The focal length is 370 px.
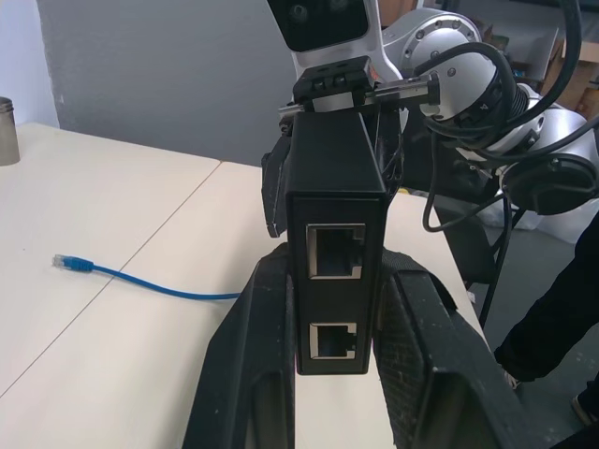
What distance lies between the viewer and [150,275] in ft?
1.334

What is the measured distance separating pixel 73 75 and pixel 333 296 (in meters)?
0.981

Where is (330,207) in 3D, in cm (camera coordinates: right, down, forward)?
(0.6, -0.4, 7.4)

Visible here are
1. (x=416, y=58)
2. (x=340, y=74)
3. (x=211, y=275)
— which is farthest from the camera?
(x=211, y=275)

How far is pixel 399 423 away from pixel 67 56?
100.1 cm

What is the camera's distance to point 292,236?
0.078 m

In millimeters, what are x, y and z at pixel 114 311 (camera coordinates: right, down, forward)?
(-180, 84, 355)

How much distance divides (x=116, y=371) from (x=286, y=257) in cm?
28.4

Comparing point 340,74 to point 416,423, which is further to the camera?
point 340,74

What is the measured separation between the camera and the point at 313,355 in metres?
0.092

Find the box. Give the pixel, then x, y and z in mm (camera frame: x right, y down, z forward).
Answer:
(337,214), at (8, -2, 75)

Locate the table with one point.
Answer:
[106,212]

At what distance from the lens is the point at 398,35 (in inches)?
10.45

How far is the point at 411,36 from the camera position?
0.846ft

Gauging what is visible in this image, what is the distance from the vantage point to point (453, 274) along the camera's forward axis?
0.479 metres

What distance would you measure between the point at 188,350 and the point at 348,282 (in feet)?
0.940

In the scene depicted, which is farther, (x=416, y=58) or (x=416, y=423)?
(x=416, y=58)

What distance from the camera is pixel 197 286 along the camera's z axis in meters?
0.400

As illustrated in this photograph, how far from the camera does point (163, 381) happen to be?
0.300 m
